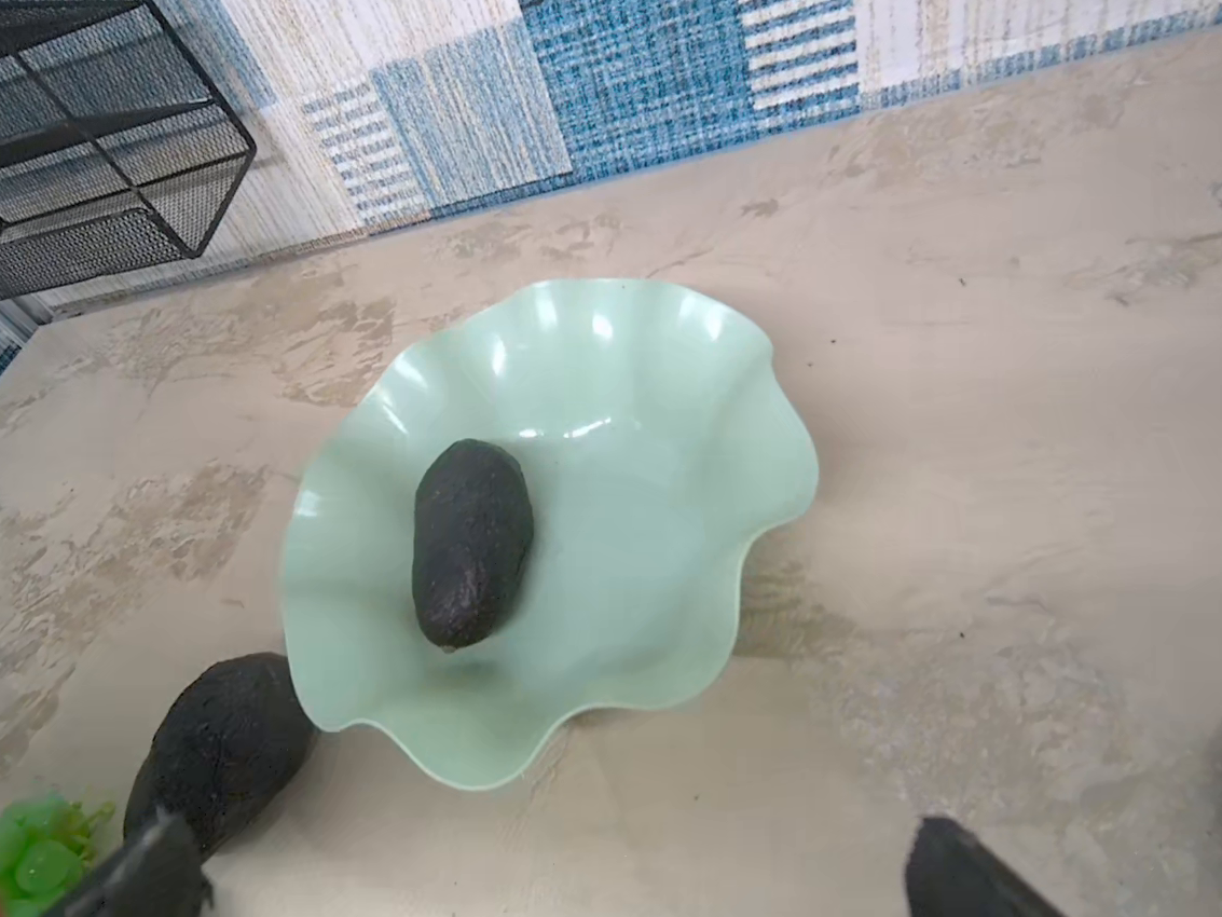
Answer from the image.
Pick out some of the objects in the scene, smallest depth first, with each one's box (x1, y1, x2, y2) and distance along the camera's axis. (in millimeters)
1. dark avocado: [123, 653, 314, 858]; 287 mm
2. dark avocado: [412, 439, 535, 649]; 310 mm
3. pale green bowl: [282, 279, 818, 790]; 352 mm

